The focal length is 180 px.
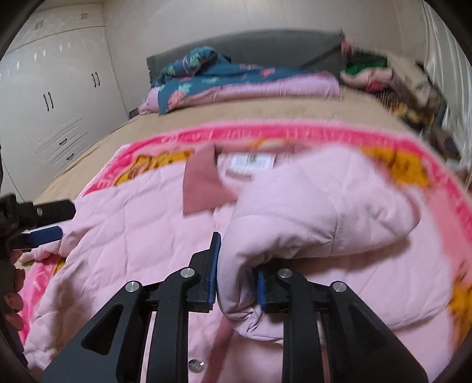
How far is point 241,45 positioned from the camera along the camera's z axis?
1344 mm

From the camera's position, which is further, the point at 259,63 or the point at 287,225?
the point at 259,63

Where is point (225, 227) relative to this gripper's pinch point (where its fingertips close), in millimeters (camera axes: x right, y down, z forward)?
(-12, 5, 87)

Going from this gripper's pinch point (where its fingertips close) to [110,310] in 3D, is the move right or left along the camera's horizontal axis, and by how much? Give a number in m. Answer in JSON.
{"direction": "left", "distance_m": 0.048}

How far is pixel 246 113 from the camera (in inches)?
28.76

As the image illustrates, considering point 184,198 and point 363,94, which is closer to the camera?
point 184,198

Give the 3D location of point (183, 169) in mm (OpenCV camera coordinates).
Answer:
(-95, -45, 322)

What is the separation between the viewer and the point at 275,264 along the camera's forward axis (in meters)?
0.086

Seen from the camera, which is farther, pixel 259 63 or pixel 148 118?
pixel 259 63

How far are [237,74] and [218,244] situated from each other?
1.276m

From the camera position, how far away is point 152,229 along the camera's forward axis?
23.1cm

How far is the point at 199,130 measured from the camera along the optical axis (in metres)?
0.559

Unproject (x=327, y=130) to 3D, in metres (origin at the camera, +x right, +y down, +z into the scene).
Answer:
(0.264, -0.179, 0.444)

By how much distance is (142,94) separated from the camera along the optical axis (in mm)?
2030

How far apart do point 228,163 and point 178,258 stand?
19.2cm

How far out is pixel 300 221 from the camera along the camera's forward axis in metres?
0.087

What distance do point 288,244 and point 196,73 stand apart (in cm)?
143.5

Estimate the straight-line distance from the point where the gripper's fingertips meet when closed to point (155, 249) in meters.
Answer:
0.128

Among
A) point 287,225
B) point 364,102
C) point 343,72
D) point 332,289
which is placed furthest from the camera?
point 343,72

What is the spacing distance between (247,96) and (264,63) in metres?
0.842

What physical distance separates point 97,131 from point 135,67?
1.020m

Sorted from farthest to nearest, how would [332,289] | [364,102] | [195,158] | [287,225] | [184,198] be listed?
[364,102] → [195,158] → [184,198] → [287,225] → [332,289]

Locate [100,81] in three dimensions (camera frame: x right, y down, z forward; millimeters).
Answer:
(-1868, -1553, 1617)

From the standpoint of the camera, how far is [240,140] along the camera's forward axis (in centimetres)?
45.8

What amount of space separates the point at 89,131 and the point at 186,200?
7.954 feet

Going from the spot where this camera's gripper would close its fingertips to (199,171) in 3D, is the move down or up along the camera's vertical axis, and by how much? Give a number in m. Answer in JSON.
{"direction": "up", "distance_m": 0.074}

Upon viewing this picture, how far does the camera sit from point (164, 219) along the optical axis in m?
0.242
